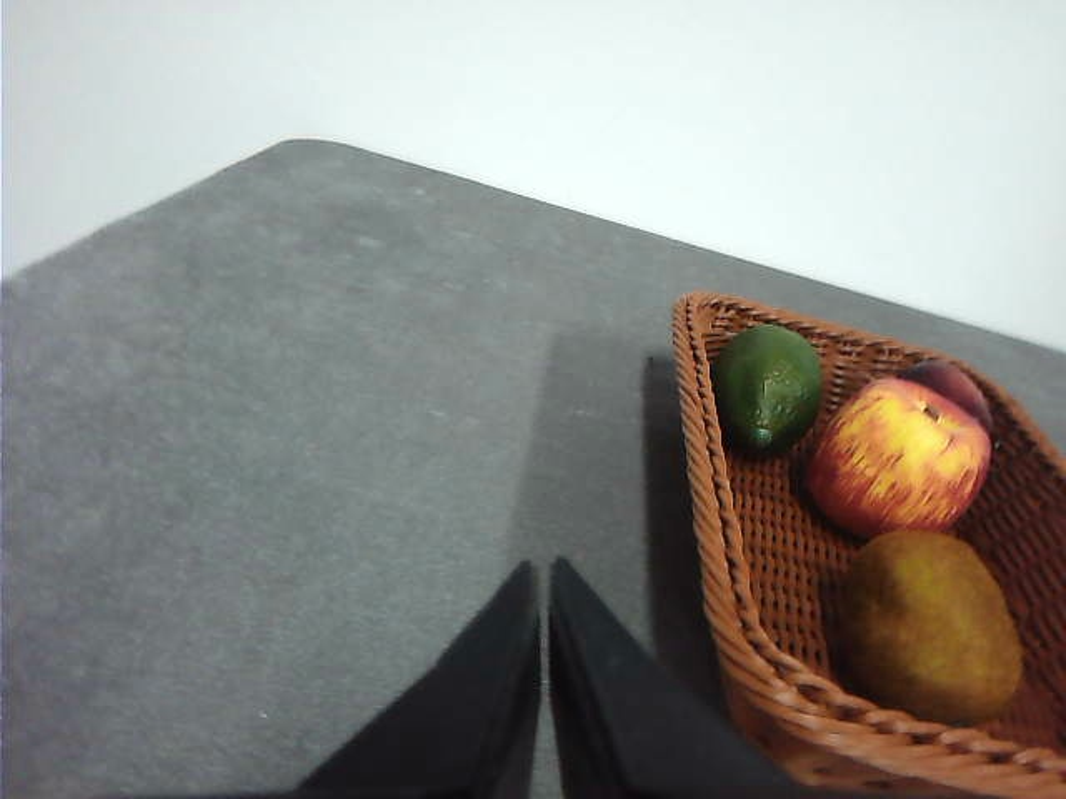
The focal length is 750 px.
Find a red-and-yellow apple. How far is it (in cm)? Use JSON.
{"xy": [900, 455], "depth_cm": 32.1}
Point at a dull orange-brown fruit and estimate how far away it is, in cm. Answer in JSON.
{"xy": [930, 626], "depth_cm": 25.3}
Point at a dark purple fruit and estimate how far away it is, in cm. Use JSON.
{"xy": [953, 380], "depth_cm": 38.9}
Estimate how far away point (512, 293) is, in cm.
51.8
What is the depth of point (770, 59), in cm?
63.3
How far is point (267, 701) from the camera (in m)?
0.224
